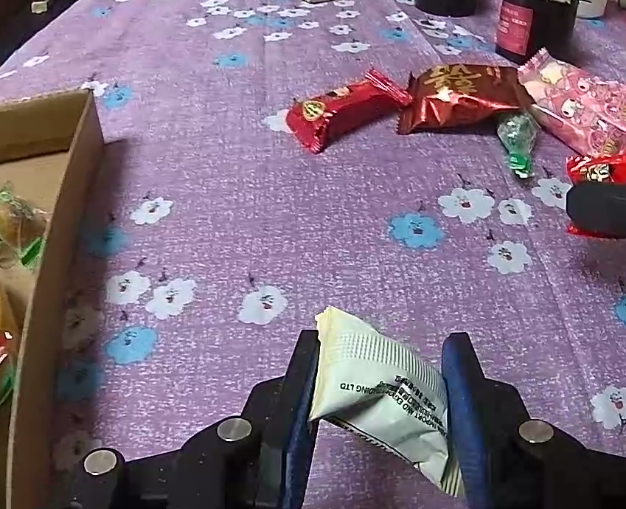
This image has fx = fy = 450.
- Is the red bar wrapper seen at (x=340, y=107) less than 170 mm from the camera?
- no
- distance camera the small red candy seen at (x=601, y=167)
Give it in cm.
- Somewhere near 15.3 cm.
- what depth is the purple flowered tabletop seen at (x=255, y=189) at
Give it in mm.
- About 219 mm.
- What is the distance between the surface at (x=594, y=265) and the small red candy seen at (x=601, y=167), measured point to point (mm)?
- Straight line: 48 mm.
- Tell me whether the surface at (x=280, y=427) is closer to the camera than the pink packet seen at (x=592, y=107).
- yes
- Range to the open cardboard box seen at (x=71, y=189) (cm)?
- About 19.4 cm from the camera.
